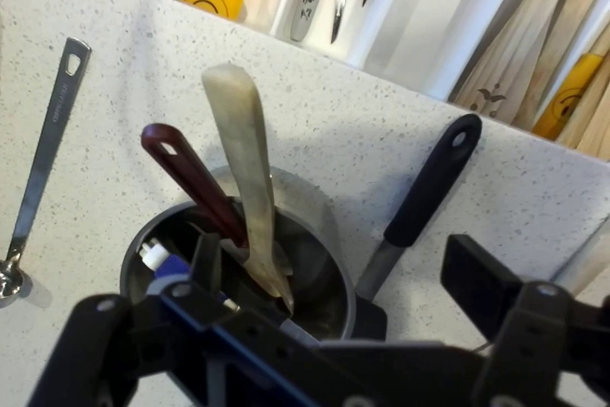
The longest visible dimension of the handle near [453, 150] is 12 centimetres.
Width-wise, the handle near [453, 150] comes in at 3 centimetres.
